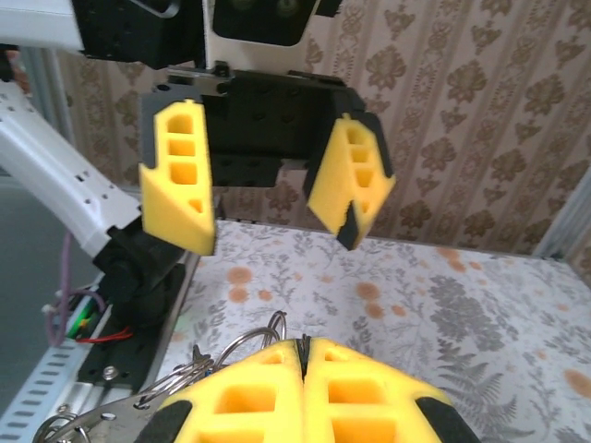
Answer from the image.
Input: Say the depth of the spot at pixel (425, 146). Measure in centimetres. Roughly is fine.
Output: Approximately 68 cm
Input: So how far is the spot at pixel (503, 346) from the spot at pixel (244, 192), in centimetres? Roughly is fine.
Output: Approximately 52 cm
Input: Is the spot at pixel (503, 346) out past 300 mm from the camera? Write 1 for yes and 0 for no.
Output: 1
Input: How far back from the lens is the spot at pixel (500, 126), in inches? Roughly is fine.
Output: Approximately 26 in
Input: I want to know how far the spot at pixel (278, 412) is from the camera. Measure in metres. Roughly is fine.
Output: Approximately 0.06 m
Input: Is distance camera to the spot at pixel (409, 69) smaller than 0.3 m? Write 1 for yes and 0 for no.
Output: 0
